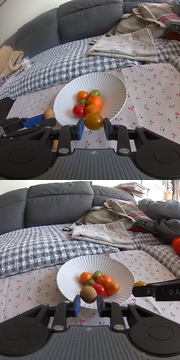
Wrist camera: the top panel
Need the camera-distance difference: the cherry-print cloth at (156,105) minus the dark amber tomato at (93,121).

~4.1 inches.

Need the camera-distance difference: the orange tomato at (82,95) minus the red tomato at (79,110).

~2.2 inches.

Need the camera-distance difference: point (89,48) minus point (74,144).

~12.4 inches.

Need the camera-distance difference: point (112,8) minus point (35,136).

~21.8 inches.

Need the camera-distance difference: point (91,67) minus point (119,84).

~4.7 inches.

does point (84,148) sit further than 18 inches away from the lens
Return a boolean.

False

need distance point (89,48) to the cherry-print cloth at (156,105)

~17.9 inches.

